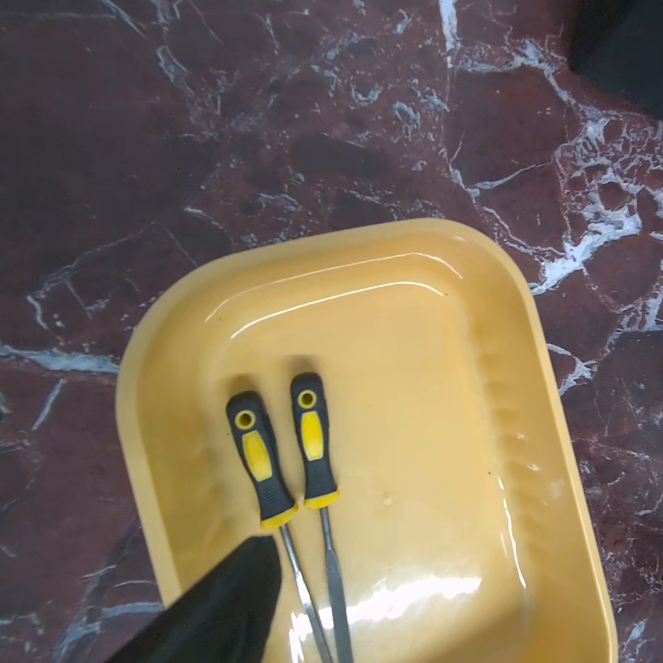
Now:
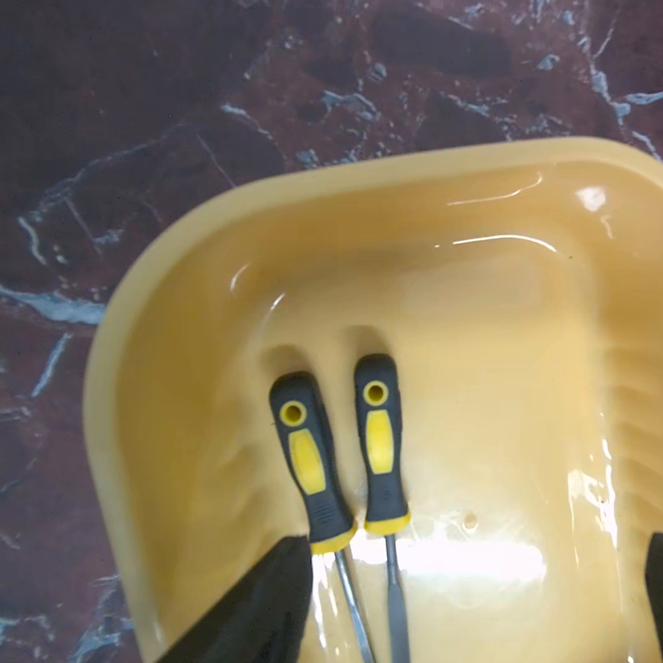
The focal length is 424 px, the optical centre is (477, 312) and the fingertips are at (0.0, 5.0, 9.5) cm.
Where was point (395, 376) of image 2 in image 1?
[322, 387]
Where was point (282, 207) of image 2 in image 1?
[240, 270]
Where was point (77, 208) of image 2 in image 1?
[73, 286]
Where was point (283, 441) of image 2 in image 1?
[238, 442]
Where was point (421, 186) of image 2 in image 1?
[335, 253]
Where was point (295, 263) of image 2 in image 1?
[244, 311]
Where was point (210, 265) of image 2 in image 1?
[188, 316]
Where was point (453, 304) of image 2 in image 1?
[364, 333]
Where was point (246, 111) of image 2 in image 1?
[202, 210]
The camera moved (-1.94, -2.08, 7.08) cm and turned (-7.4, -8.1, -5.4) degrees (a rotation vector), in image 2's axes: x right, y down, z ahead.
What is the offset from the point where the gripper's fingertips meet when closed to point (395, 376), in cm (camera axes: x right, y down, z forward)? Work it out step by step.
Same point in image 1: (322, 387)
Lens distortion: small
With the camera's turn undone = (322, 387) rotated by (7.4, 8.1, 5.4) degrees = (385, 318)
Parallax in y = 318 - 376 = -58 px
Pixels from centre = 318 - 312 = 6 px
Depth = (focal length · move down - pixels from centre · move ahead) / parallax = (424 · (-2.08) - 6 · 7.08) / (-58) = (-881.92 - 42.48) / (-58) = -924.4 / (-58) = 15.9 cm
Right of the camera ≈ -3.1 cm
Down from the camera ≈ 2.2 cm
Offset = (right, down, depth) - fingertips = (-3.1, 2.2, 15.9) - (0.0, 5.0, 9.5) = (-3.1, -2.8, 6.4) cm
Is that point where the fingertips would close? no
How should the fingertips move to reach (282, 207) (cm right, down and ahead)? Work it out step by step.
Same point in image 1: (240, 270)
Lens distortion: small
With the camera's turn undone = (240, 270) rotated by (7.4, 8.1, 5.4) degrees = (316, 200)
Parallax in x = 316 - 282 = 34 px
Pixels from centre = 316 - 477 = -161 px
Depth = (focal length · move right - pixels from centre · move ahead) / parallax = (424 · (-1.94) - (-161) · 7.08) / 34 = (-822.56 - (-1139.88)) / 34 = 317.32 / 34 = 9.3 cm
Right of the camera = (x - centre x) · depth / focal length = (282 - 477) · 9.3 / 424 = -4.3 cm
Down from the camera = (y - centre y) · depth / focal length = (207 - 312) · 9.3 / 424 = -2.3 cm
Offset = (right, down, depth) - fingertips = (-4.3, -2.3, 9.3) - (0.0, 5.0, 9.5) = (-4.3, -7.3, -0.2) cm
Is that point where the fingertips would close? no
